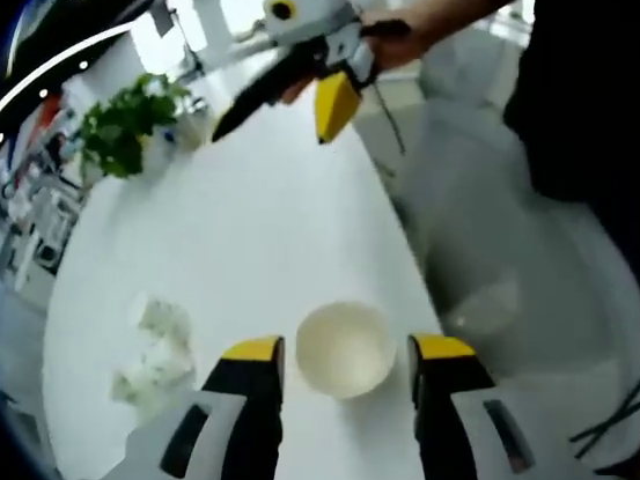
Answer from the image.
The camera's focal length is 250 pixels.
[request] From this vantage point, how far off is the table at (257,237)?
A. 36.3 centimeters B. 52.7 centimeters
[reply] A.
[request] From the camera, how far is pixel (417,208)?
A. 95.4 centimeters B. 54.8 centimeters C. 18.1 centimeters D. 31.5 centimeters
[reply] D.
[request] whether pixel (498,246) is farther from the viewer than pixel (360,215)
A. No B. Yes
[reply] A.
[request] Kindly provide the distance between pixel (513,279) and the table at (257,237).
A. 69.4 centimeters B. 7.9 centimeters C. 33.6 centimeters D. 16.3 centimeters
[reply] C.
